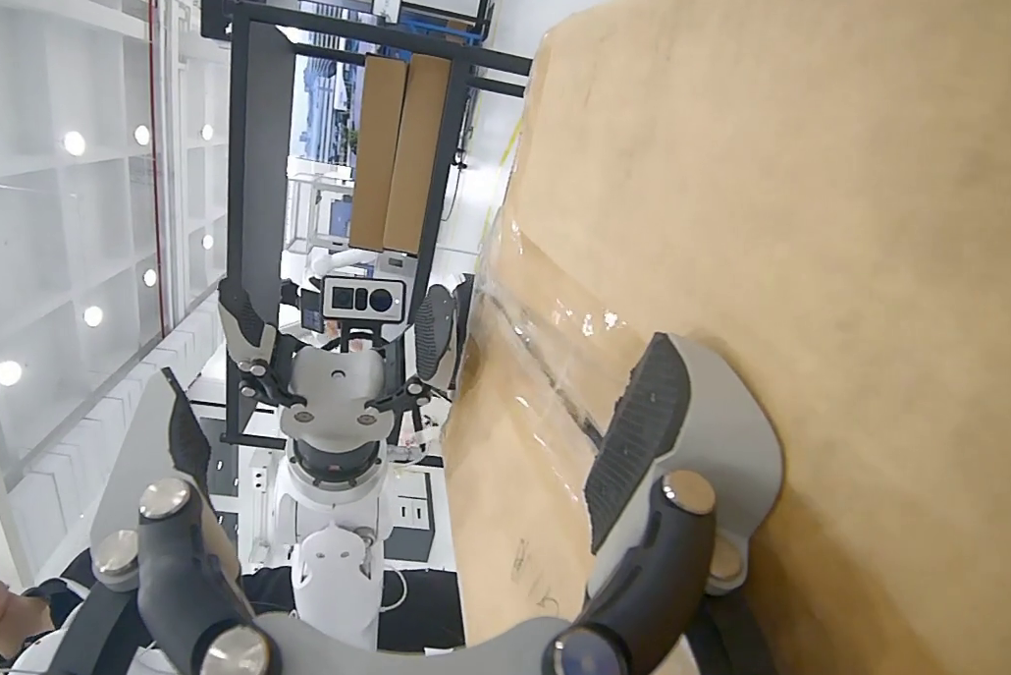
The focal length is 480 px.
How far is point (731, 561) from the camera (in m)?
0.072
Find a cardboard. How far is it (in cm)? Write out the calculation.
Position in the image: (386, 73)
Opposite edges: (363, 248), (387, 58)
Size in the image = √((387 - 363)² + (248 - 58)²) = 192 px
Physical size ≈ 29.2 cm
Depth = focal length × physical size / size in the image = 480 × 29.2 / 192 = 73.0 cm
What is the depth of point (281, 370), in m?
0.273
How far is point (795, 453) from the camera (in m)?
0.076
